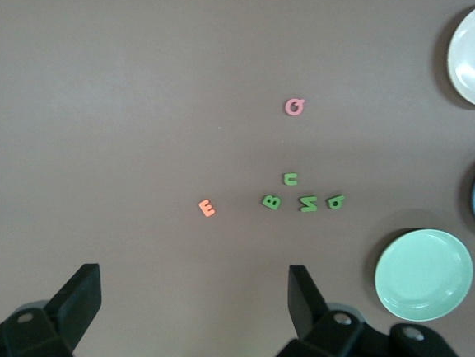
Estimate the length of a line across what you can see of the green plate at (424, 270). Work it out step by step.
Real span ~ 19.2 cm
Opposite edges: (423, 229), (423, 320)
Span in the image = 320 - 229 = 91 px
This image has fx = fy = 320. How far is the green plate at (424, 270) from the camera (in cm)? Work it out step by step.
Distance = focal length * real span / span in the image = 320 * 19.2 / 91 = 67.5 cm
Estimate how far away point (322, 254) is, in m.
0.66
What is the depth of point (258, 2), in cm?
59.4
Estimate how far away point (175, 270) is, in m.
0.66
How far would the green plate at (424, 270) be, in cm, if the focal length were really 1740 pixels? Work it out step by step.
Distance = focal length * real span / span in the image = 1740 * 19.2 / 91 = 367.1 cm
